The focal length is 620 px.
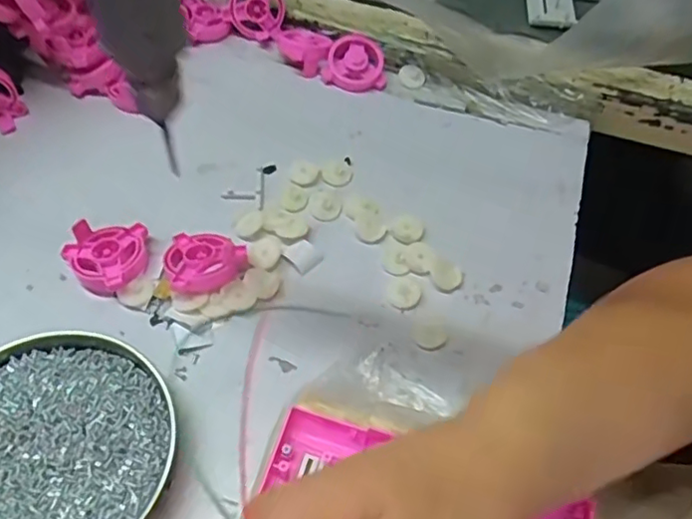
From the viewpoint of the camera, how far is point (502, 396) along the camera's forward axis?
0.224 metres

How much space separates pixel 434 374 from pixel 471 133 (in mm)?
227

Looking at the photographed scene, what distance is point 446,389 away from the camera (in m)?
0.386

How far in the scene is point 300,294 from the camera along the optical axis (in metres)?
0.423

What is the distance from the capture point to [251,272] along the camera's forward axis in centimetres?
42.5

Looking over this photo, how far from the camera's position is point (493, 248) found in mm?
458

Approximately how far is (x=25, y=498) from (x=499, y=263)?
33.1cm

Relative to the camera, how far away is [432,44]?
0.558 metres

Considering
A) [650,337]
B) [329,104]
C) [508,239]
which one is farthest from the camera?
[329,104]

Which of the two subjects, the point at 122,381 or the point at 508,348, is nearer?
the point at 122,381

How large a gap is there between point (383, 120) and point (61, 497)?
0.365 metres

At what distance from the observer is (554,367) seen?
24.2cm

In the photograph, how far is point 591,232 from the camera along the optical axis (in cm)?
102.7

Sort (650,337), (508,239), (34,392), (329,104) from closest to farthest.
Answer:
1. (650,337)
2. (34,392)
3. (508,239)
4. (329,104)

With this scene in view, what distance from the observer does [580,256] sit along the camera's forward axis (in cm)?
105.9

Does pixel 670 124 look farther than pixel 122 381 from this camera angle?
Yes

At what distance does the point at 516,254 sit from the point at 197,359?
0.239 meters

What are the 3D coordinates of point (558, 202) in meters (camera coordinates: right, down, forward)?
(0.169, -0.045, 0.493)

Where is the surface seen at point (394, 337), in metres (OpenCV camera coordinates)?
(0.032, 0.051, 0.407)

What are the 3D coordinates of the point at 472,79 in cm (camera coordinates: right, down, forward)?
(11.2, -15.9, 54.6)

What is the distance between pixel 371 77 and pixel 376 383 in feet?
0.926

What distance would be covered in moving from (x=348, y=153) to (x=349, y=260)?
106 millimetres

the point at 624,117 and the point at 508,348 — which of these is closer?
the point at 508,348
